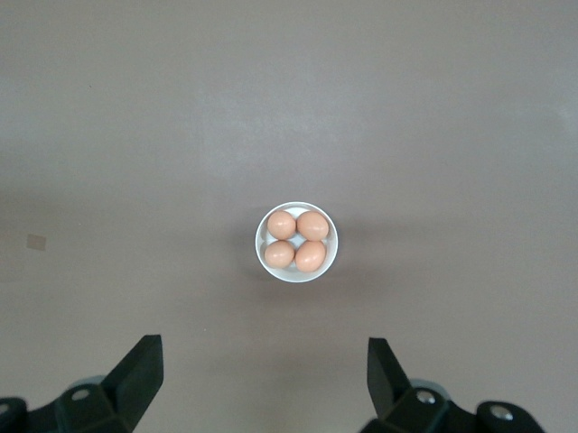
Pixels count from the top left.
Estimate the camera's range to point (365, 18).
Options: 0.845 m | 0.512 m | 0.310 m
0.512 m
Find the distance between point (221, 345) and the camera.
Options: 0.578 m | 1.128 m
0.578 m
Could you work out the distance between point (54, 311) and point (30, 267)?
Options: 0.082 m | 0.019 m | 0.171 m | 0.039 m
0.082 m
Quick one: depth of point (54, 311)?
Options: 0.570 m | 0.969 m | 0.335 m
0.570 m
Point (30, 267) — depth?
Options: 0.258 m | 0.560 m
0.560 m
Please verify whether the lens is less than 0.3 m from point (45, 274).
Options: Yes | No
No
